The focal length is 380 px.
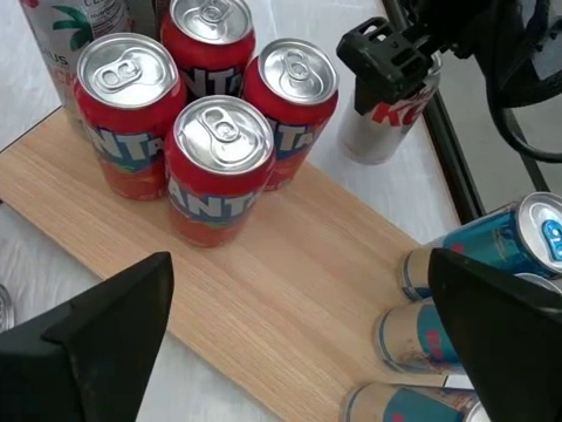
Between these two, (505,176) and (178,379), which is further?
(505,176)

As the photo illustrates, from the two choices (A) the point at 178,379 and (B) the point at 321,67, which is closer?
(B) the point at 321,67

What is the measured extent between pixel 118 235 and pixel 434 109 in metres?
0.402

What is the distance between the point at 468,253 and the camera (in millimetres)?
268

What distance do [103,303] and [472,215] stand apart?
44.5cm

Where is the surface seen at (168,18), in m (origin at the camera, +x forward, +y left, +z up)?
(0.241, 0.073, 0.125)

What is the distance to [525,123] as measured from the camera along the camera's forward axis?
180.2cm

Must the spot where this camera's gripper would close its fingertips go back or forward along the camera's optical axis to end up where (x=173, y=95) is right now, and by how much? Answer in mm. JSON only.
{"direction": "forward", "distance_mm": 110}

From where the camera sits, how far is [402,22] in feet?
1.759

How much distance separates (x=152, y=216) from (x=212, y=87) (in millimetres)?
117

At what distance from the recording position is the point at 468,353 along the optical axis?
91mm

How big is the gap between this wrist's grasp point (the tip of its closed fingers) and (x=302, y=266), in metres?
0.222

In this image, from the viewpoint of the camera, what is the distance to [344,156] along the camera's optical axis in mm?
437

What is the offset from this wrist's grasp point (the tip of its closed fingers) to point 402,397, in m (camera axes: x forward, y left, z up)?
(0.121, -0.067, -0.094)

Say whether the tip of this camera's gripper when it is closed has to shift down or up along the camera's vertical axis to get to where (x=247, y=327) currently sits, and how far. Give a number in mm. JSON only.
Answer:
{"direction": "down", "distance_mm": 73}

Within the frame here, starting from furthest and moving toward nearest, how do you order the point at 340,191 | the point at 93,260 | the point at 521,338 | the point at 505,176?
the point at 505,176 > the point at 340,191 > the point at 93,260 > the point at 521,338

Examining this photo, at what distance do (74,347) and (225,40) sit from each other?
22.4 cm

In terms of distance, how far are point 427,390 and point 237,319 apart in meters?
0.143

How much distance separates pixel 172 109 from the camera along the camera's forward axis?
221mm

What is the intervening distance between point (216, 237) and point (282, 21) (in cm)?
34.4

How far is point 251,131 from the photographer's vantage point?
0.220m

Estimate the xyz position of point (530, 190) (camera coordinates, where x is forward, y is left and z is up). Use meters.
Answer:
(1.656, -1.058, 0.087)

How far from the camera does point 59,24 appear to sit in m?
0.204

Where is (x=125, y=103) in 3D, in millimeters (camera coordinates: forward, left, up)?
(206, 86, 59)

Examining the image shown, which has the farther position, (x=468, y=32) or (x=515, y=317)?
(x=468, y=32)

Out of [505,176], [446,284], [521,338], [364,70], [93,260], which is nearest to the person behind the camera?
[521,338]

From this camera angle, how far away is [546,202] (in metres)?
0.244
